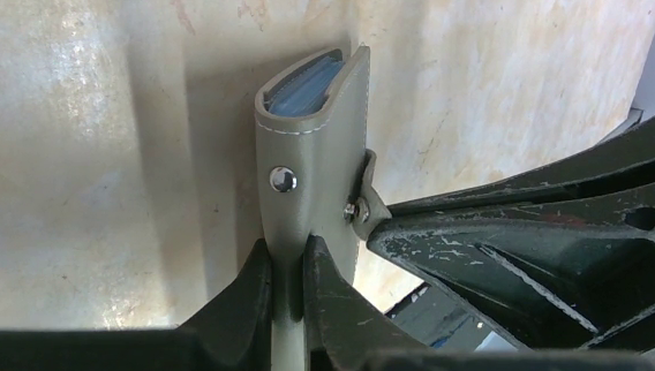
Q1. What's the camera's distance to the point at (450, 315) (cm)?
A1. approximately 35.7 cm

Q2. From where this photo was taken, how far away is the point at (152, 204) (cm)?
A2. approximately 13.7 cm

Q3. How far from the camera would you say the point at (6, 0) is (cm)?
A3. approximately 9.4 cm

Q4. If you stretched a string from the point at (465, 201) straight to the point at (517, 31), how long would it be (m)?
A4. approximately 0.164 m

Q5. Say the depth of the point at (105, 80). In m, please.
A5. approximately 0.114 m

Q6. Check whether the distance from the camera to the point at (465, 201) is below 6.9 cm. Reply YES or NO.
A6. NO

